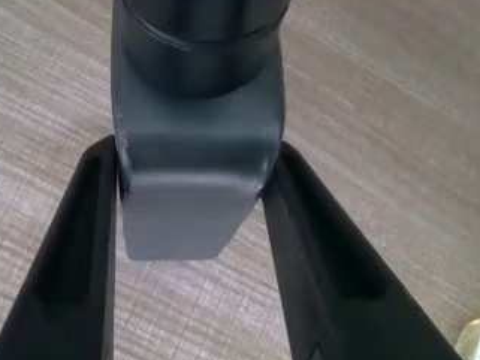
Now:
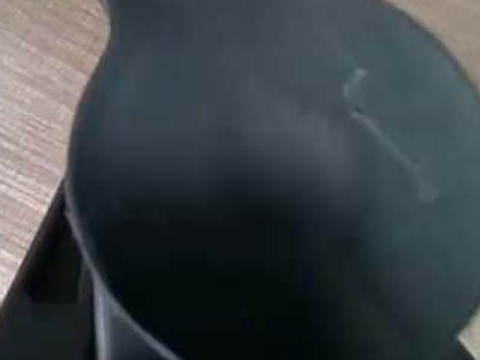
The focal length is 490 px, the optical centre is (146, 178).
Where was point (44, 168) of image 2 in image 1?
[11, 78]
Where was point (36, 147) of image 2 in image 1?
[4, 60]
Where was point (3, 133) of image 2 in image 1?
out of view
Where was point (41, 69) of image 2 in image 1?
out of view
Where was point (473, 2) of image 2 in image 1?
out of view
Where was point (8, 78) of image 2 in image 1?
out of view
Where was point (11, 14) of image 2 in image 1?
out of view
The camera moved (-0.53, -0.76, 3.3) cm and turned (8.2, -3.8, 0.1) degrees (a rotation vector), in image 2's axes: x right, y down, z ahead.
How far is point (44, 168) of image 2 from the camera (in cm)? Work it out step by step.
Same point in image 1: (11, 78)
Lens distortion: small
Without the rotation = (11, 78) rotated by (-8.2, 3.8, -0.1) degrees = (47, 151)
Parallax in y = 151 - 168 = -17 px
Pixels from centre = 151 - 178 = -27 px
Depth = (focal length · move down - pixels from centre · move ahead) / parallax = (490 · (-0.76) - (-27) · 3.3) / (-17) = (-372.4 - (-89.1)) / (-17) = -283.3 / (-17) = 16.7 cm
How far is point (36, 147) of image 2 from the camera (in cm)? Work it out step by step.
Same point in image 1: (4, 60)
Lens distortion: small
Without the rotation = (4, 60) rotated by (-8.2, 3.8, -0.1) degrees = (41, 134)
Parallax in y = 134 - 147 = -13 px
Pixels from centre = 134 - 178 = -44 px
Depth = (focal length · move down - pixels from centre · move ahead) / parallax = (490 · (-0.76) - (-44) · 3.3) / (-13) = (-372.4 - (-145.2)) / (-13) = -227.2 / (-13) = 17.5 cm
